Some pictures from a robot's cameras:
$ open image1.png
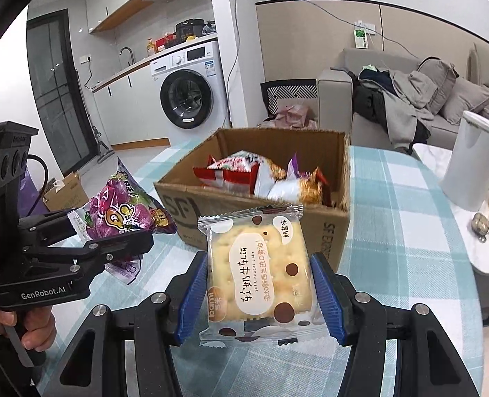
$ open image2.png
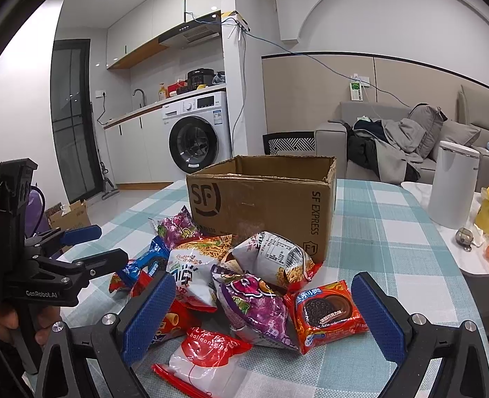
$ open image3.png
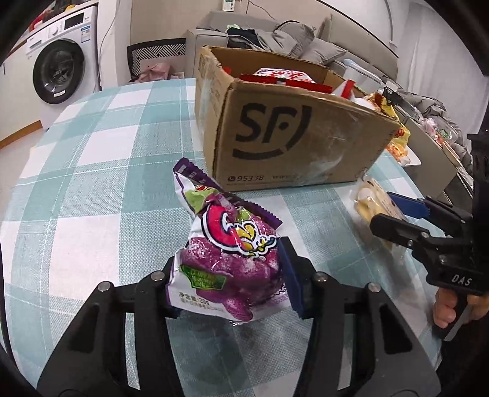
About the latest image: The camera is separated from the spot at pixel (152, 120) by 27.5 centimetres.
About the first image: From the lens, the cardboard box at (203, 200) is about 21.4 centimetres away.
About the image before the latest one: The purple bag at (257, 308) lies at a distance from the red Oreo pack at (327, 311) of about 6.5 centimetres.
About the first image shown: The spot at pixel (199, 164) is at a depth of 31.2 centimetres.
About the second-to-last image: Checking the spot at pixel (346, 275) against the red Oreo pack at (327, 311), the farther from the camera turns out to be the spot at pixel (346, 275).
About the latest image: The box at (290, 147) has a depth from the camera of 16.7 centimetres.
